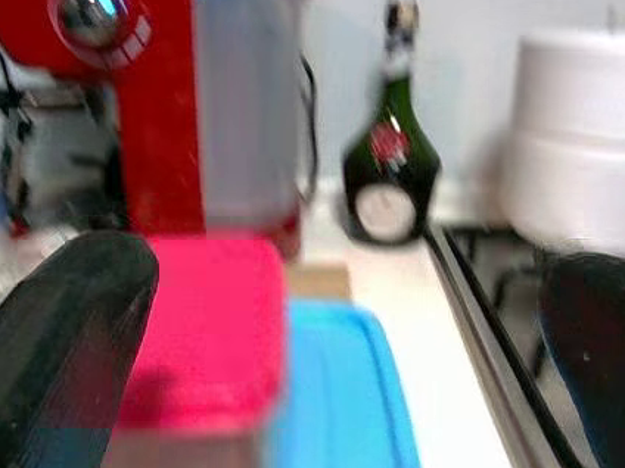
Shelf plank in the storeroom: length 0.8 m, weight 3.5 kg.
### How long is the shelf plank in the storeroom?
0.8 m

### Is the pink-lidded box at 205,334 more remote from the camera than the spot at 143,9? Yes or no?
No

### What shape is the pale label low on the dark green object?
round

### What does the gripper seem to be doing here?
reaching over a cluttered counter

### Let me know whether the spot at 263,217 is farther from the camera than 30 centimetres. Yes or no?
Yes

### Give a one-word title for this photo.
Countertop

### Compute the depth of the spot at 540,451 in camera coordinates. In centimeters, please.
30.5

